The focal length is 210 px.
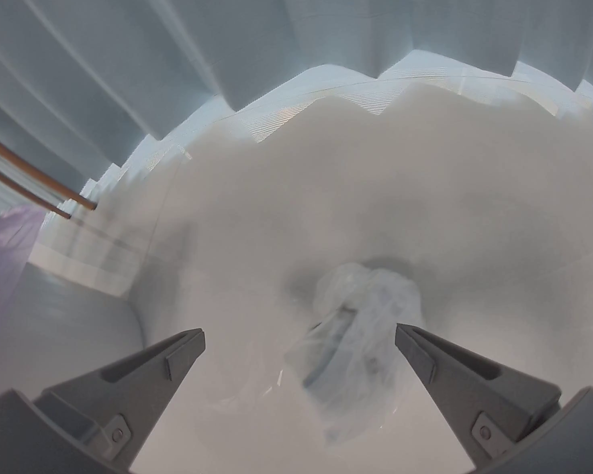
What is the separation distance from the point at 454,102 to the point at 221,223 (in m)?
0.337

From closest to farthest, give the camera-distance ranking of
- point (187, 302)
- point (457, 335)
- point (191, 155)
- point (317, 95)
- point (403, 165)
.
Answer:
point (457, 335)
point (403, 165)
point (187, 302)
point (317, 95)
point (191, 155)

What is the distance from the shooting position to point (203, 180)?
0.981 feet

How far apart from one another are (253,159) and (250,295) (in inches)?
7.12

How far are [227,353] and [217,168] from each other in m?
0.250

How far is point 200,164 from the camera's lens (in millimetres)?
319

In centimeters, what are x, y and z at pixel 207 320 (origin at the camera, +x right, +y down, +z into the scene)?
(-9.8, 9.2, 21.0)

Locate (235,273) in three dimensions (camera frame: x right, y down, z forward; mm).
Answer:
(-66, 39, 219)

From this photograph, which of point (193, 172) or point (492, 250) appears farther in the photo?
point (193, 172)

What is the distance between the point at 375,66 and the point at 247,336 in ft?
1.225

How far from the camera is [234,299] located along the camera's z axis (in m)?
0.208

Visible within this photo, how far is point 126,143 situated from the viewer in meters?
0.395

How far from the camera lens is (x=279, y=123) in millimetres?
285

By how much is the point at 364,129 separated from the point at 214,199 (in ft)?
0.704

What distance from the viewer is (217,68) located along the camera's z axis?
0.233 metres

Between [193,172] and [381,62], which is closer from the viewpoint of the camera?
[381,62]

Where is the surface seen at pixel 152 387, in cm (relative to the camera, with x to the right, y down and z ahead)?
(-4.8, 5.1, 5.2)

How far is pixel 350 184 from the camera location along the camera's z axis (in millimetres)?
206

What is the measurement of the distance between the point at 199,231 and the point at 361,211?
0.665 feet

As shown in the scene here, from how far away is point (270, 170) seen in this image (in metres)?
0.254

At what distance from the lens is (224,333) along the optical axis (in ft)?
0.648

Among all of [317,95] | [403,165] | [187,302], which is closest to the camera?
[403,165]

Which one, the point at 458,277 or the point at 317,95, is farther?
the point at 317,95
